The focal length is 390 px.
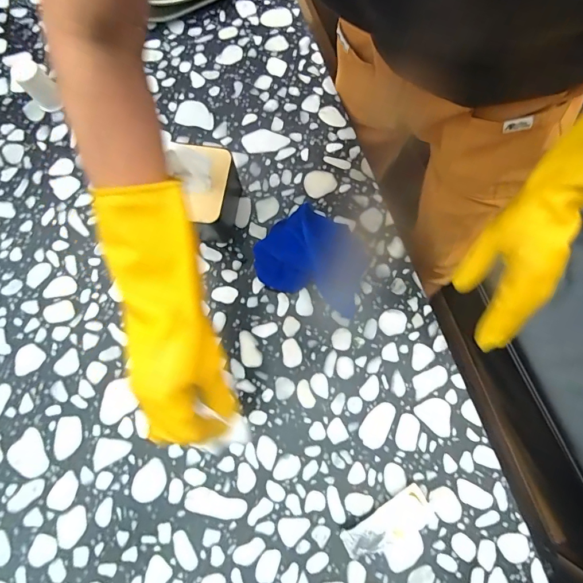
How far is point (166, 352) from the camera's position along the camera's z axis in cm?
32.5

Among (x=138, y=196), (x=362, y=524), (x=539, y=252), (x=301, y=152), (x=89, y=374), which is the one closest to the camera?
(x=138, y=196)

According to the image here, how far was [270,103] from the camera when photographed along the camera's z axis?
2.017 ft

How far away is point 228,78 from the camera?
24.79 inches

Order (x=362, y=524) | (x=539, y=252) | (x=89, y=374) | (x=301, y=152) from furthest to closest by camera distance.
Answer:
(x=301, y=152)
(x=89, y=374)
(x=362, y=524)
(x=539, y=252)

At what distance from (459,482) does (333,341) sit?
0.227m

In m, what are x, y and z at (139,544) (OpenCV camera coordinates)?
(-0.175, 0.292, 0.496)

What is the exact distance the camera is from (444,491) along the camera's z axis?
0.483 m

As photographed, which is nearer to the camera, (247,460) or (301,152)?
(247,460)

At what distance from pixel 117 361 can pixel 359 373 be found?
321 mm

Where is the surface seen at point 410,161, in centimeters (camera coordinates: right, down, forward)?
(27.7, -30.5, 86.6)

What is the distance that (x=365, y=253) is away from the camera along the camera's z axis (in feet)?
1.832

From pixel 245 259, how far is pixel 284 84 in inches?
12.01

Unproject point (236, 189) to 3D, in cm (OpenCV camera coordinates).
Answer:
(-8.0, -15.6, 58.1)

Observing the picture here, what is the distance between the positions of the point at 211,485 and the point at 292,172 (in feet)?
1.441

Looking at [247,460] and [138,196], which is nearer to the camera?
[138,196]

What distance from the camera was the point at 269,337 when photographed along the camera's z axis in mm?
539

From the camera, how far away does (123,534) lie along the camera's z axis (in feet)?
1.637

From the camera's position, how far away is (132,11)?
0.266 metres

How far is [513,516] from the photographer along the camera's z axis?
473mm

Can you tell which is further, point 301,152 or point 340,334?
point 301,152

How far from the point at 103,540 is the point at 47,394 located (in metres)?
0.189

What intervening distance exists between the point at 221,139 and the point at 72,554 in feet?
1.878
